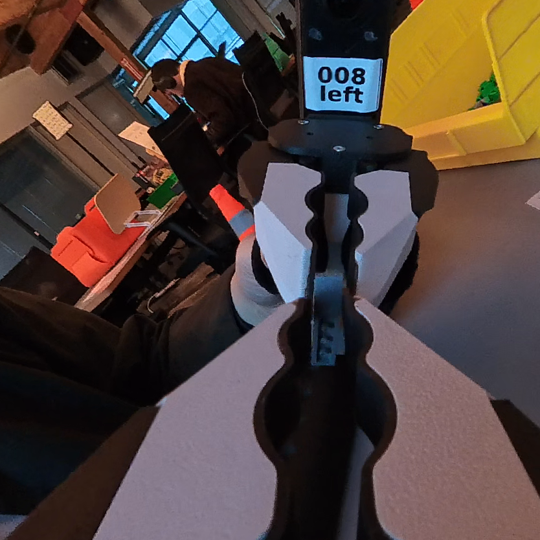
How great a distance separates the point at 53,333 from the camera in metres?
0.428

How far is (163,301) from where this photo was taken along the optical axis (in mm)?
3862

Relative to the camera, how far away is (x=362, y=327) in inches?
4.62

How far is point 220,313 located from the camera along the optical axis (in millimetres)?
387

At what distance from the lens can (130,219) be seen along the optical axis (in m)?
3.164

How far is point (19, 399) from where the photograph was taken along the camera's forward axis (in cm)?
34.7

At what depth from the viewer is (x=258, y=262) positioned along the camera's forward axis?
0.299m
